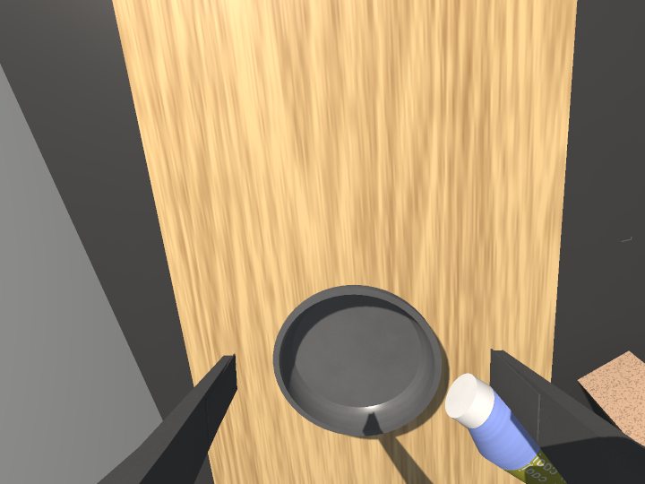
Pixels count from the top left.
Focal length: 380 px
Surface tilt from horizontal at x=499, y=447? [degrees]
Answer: Around 34 degrees.
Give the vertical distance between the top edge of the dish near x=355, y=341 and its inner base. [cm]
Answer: Around 1.6 cm.
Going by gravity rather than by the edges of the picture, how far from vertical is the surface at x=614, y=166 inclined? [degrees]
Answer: Around 90 degrees.
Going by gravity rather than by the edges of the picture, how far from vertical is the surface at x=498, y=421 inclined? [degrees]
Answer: Around 54 degrees.
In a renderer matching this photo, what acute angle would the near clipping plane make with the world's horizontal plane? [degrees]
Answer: Around 17 degrees.
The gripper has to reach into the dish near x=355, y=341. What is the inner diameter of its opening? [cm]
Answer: Around 10.3 cm.
